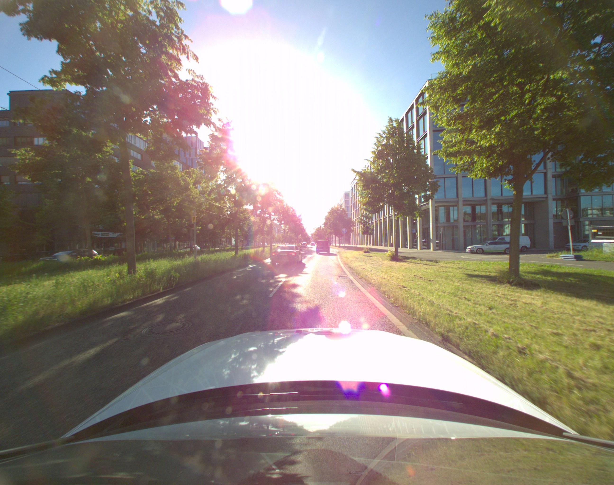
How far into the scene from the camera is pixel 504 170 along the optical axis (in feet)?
26.3

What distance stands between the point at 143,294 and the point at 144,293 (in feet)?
0.18

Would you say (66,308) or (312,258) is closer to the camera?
(66,308)

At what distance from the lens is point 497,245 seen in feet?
81.7

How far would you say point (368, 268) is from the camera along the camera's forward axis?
35.7ft

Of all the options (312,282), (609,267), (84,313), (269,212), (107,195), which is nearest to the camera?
(84,313)

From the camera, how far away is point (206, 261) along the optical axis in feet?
38.1

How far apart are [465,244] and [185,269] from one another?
38.3m

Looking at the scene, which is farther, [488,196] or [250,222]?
[250,222]

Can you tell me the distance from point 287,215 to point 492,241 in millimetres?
32543

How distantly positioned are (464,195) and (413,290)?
34560 mm

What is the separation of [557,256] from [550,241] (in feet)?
80.0

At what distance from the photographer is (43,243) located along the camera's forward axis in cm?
3673

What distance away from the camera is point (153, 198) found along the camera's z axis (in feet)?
78.9

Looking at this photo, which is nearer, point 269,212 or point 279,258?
point 279,258

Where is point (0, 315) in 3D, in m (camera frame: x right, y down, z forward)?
(-4.93, 1.16, 3.65)

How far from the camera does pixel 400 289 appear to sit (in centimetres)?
623

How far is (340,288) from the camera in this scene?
24.7 ft

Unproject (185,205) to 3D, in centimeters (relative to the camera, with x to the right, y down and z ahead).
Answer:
(-1601, -453, 2928)

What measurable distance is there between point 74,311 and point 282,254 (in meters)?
9.82

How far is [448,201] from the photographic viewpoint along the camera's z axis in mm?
33288

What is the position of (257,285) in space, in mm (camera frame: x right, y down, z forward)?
(-1880, 1553, 8072)

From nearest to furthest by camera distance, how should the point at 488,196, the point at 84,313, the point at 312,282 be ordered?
the point at 84,313, the point at 312,282, the point at 488,196
